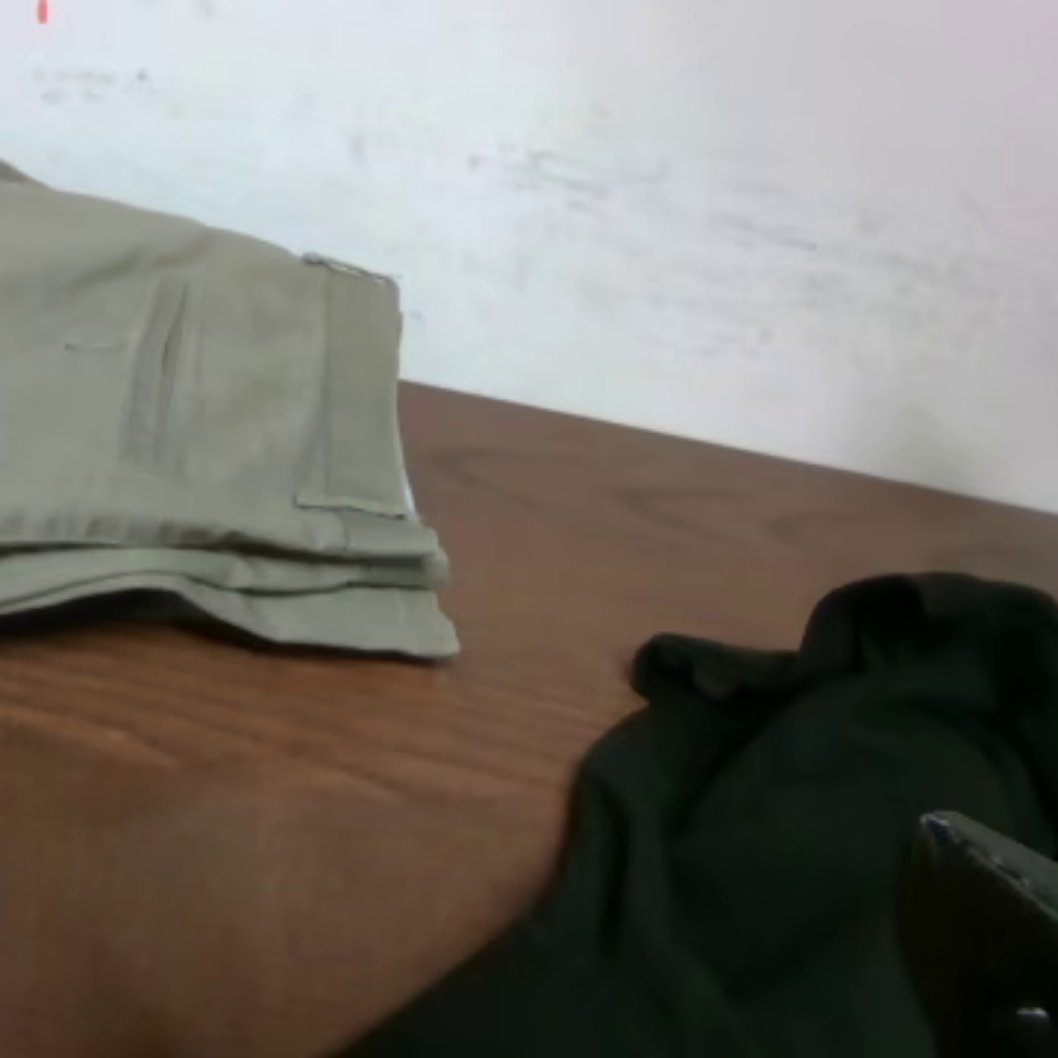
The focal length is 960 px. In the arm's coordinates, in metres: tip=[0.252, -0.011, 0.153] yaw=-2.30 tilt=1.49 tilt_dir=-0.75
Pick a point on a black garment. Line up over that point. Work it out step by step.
Black garment: pixel (706, 941)
Where the gripper would land: below the image
Offset right in the image ≈ 0.125 m
Offset up in the image ≈ 0.125 m
Image right, in the arm's axes = (cos(yaw), sin(yaw)) = (cos(-2.30), sin(-2.30)) = (-0.666, -0.746)
Image up, in the arm's axes = (-sin(yaw), cos(yaw)) = (0.746, -0.666)
Move = offset right * image right + offset up * image up = 0.125 * (-0.666, -0.746) + 0.125 * (0.746, -0.666) = (0.010, -0.176) m
Goal = tip + move = (0.252, -0.011) + (0.010, -0.176) = (0.262, -0.187) m
Length of the move = sqrt(0.010^2 + (-0.176)^2) = 0.176 m
Already lined up (within 0.02 m)? 0.176 >= 0.02, so no
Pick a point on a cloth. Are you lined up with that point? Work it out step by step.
Cloth: pixel (24, 407)
Where the gripper would land: below the image
Offset right in the image ≈ -0.136 m
Offset up in the image ≈ 0.258 m
Image right, in the arm's axes = (cos(yaw), sin(yaw)) = (cos(-2.30), sin(-2.30)) = (-0.666, -0.746)
Image up, in the arm's axes = (-sin(yaw), cos(yaw)) = (0.746, -0.666)
Move = offset right * image right + offset up * image up = -0.136 * (-0.666, -0.746) + 0.258 * (0.746, -0.666) = (0.283, -0.070) m
Goal = tip + move = (0.252, -0.011) + (0.283, -0.070) = (0.535, -0.081) m
Length of the move = sqrt(0.283^2 + (-0.070)^2) = 0.292 m
Lined up (within 0.02 m)? 0.292 >= 0.02, so no
